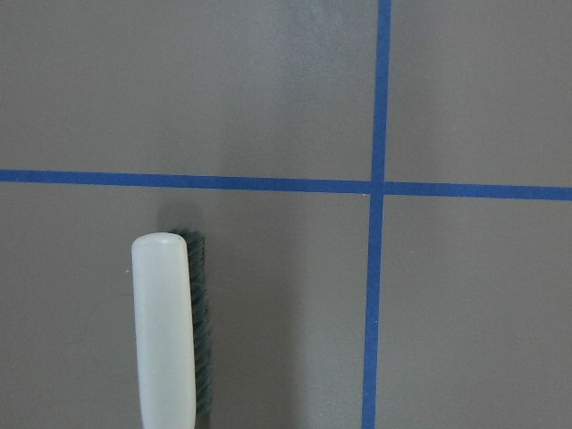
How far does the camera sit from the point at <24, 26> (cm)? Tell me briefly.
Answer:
The point at <24, 26> sits about 34.2 cm away.
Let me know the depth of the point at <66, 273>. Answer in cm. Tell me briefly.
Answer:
Approximately 33.7 cm.
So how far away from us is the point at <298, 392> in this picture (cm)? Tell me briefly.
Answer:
Maybe 32.0 cm.
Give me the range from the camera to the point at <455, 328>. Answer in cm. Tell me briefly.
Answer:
31.2 cm, roughly.
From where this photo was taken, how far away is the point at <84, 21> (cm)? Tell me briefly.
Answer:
33.8 cm.
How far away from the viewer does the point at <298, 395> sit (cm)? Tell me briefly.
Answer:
Around 32.0 cm.
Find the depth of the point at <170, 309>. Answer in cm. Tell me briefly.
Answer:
27.6 cm from the camera.
